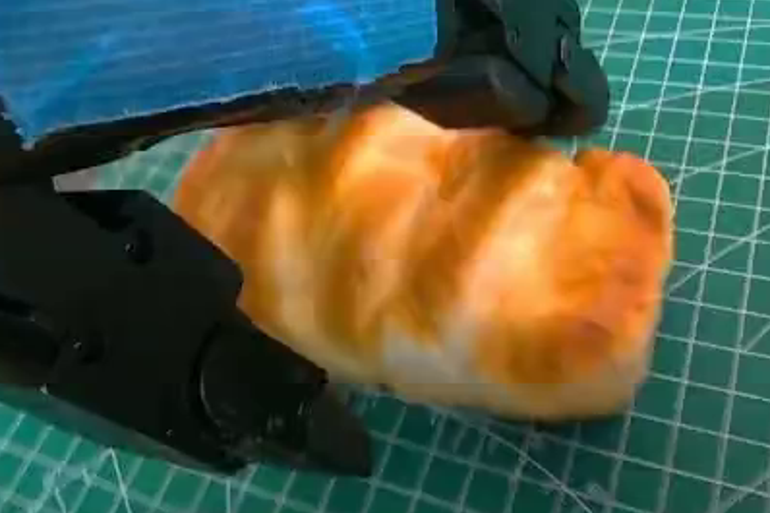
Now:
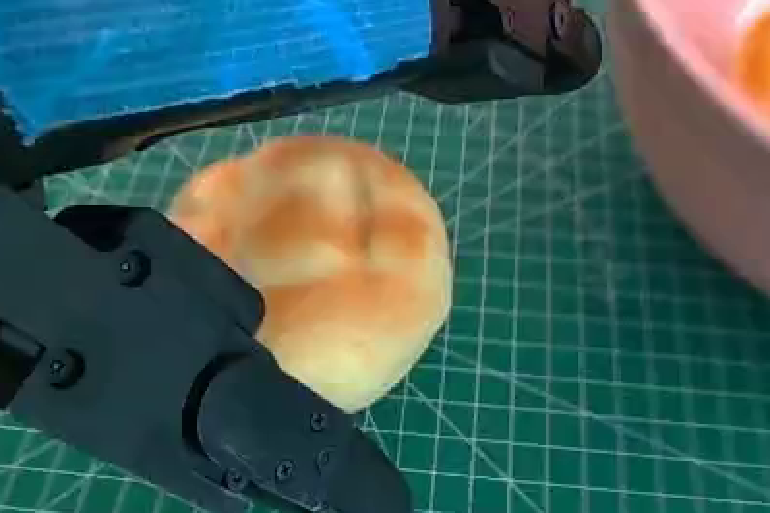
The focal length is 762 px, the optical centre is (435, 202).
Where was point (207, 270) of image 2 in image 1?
on the gripper
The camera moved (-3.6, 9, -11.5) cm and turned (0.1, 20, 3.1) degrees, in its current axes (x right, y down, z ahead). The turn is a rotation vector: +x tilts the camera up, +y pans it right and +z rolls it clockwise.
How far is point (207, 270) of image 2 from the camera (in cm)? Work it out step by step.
Match in image 1: it moves with the camera, so can't triangulate
Depth by eye ≈ 9.2 cm
